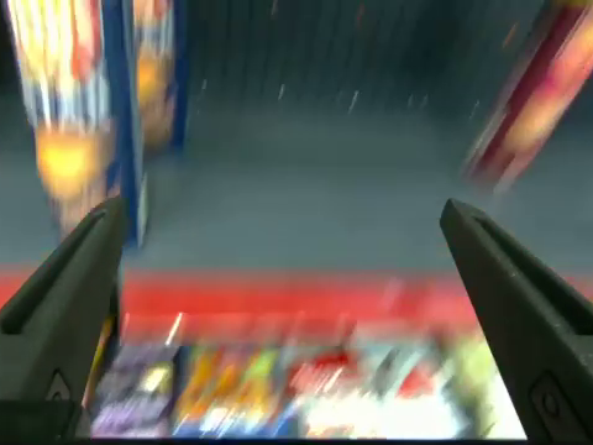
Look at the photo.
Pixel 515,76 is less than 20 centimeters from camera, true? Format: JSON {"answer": false}
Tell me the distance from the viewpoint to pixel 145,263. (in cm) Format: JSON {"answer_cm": 26.8}
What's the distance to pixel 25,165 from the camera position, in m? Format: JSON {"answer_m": 0.334}
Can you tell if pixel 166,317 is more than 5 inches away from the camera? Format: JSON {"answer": true}
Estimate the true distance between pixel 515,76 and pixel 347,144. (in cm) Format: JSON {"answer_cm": 18.5}
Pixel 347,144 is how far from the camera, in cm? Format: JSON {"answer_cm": 46.2}
